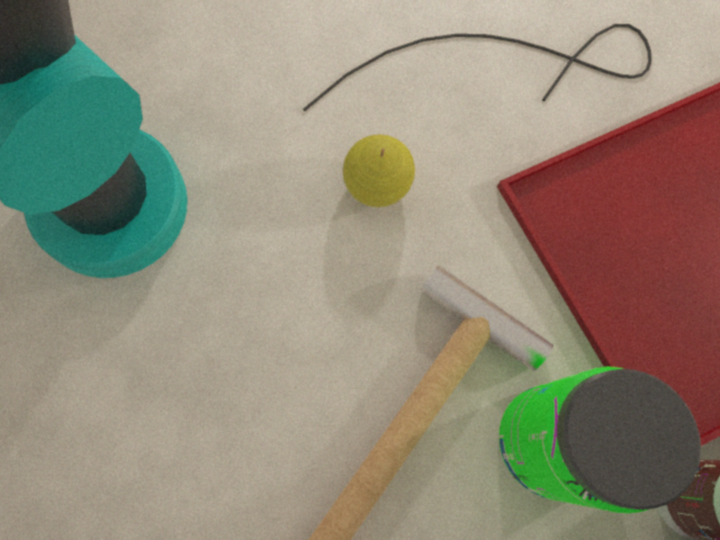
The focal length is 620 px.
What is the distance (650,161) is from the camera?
0.574 m

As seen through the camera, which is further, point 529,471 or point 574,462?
point 529,471

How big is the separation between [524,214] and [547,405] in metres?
0.194

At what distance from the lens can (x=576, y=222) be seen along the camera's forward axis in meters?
0.553

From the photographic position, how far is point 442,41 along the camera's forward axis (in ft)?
1.973

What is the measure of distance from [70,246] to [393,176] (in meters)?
0.265

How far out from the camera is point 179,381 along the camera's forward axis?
496 mm

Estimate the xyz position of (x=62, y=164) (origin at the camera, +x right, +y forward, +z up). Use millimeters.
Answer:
(-173, 353, 61)

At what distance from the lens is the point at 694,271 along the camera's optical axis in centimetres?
54.6

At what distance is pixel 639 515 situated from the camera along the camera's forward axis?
0.490 m

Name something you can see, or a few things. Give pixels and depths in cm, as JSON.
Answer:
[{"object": "jar", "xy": [602, 441], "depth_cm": 37.1}, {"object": "hammer", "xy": [431, 394], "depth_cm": 48.1}, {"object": "tray", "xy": [684, 243], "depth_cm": 55.3}]

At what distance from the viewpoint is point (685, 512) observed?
45.6 centimetres

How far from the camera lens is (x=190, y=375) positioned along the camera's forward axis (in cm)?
49.8

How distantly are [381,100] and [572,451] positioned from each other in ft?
1.152

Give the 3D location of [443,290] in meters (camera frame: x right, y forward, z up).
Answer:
(0.067, 0.505, -0.017)

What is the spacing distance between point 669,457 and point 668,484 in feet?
0.049

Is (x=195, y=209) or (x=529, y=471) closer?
(x=529, y=471)

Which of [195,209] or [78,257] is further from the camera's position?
[195,209]
